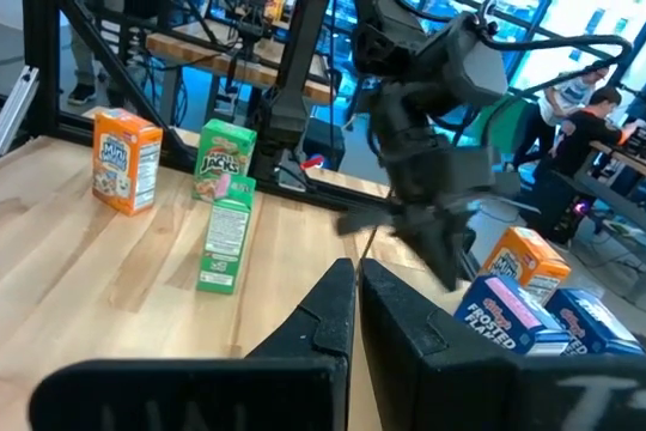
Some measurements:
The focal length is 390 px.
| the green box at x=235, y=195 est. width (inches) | 1.5 |
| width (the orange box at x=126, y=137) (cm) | 8.2 |
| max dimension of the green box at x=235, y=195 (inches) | 5.3 |
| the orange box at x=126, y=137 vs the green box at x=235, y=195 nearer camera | green box |
